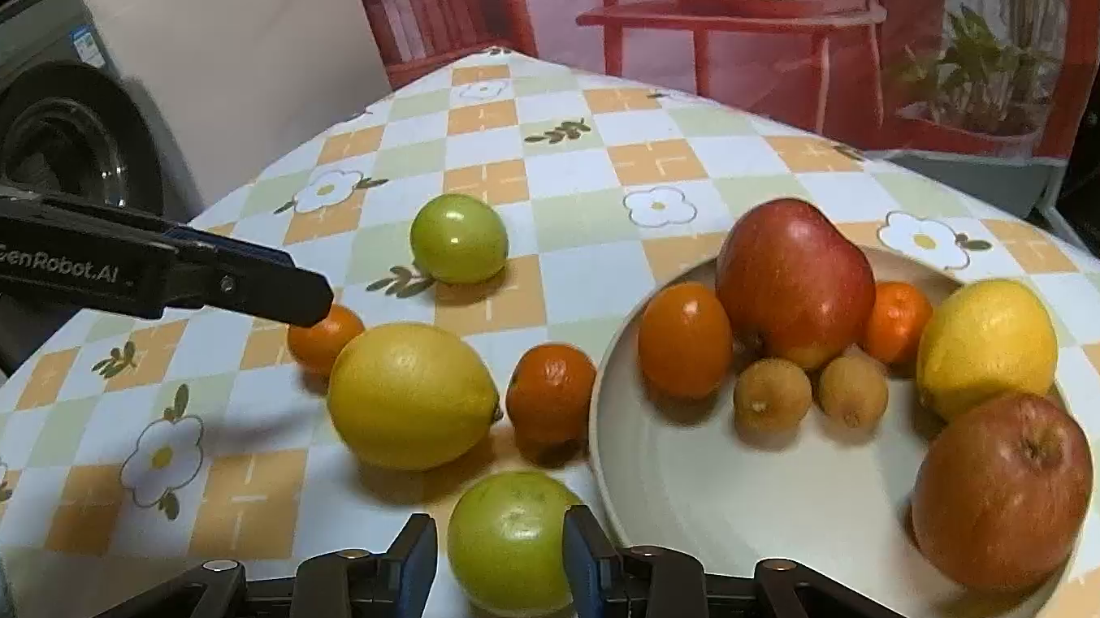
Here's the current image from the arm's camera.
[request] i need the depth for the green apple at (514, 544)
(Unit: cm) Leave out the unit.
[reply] 15
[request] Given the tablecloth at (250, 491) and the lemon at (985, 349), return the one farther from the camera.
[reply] tablecloth
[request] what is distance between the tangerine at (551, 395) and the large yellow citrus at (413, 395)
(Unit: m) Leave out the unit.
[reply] 0.05
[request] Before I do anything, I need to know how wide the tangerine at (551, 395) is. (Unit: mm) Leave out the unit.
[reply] 30
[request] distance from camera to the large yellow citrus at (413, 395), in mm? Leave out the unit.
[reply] 206
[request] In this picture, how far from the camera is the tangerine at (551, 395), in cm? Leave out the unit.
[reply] 21
